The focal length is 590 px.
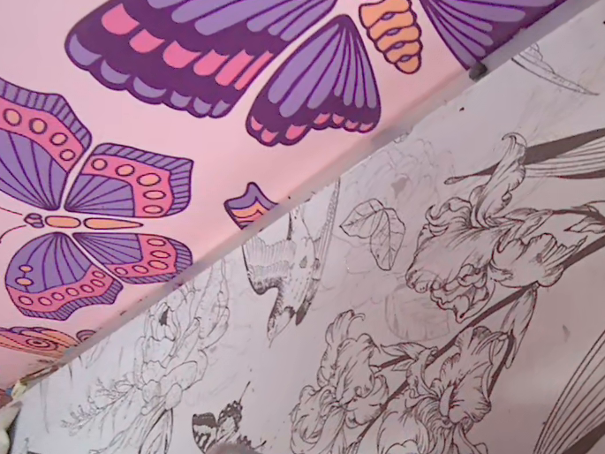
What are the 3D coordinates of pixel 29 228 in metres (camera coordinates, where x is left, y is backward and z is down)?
(0.205, -0.585, 0.007)

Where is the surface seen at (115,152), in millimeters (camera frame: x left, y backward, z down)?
(121, -500, -45)

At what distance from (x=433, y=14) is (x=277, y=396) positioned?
24.3 centimetres

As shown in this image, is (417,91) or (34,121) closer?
(417,91)

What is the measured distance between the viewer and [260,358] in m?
0.434

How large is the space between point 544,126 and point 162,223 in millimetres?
354

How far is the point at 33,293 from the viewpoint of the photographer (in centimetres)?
67.2

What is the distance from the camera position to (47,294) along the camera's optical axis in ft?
2.214

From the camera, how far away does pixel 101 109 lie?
470 millimetres

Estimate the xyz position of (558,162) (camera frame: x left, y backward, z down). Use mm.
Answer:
(-127, -284, -32)

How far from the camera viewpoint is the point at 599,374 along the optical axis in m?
0.225

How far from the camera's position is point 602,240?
246 mm

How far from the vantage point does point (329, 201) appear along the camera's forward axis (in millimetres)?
434

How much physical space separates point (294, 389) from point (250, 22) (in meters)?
0.208

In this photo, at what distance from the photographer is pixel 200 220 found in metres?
0.556

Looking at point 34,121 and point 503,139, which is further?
point 34,121

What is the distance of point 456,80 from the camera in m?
0.401

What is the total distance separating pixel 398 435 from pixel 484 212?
0.395 ft

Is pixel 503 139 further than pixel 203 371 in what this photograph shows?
No

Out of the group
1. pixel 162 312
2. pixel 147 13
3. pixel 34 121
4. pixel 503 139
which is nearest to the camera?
pixel 503 139

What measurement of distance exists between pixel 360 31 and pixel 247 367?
222 mm

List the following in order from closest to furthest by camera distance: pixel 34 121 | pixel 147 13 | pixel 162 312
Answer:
pixel 147 13, pixel 34 121, pixel 162 312
